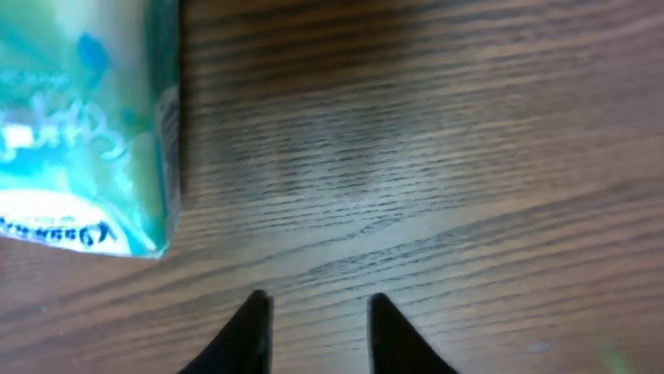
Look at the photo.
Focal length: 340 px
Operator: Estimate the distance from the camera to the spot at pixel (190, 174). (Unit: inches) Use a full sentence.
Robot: From the viewpoint of this photo, the spot at pixel (190, 174) is 4.4 inches away.
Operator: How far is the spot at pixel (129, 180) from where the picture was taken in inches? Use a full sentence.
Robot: From the look of it, the spot at pixel (129, 180) is 3.0 inches from the camera.
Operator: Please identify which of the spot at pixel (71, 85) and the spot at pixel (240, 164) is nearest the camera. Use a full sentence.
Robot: In the depth comparison of the spot at pixel (71, 85) and the spot at pixel (240, 164), the closer one is the spot at pixel (71, 85).
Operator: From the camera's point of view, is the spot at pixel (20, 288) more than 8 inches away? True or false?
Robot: False
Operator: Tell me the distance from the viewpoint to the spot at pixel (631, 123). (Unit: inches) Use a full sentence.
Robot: The camera sees the spot at pixel (631, 123) at a depth of 4.0 inches.
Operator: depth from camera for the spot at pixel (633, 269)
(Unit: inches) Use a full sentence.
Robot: The range from the camera to the spot at pixel (633, 269) is 5.3 inches.
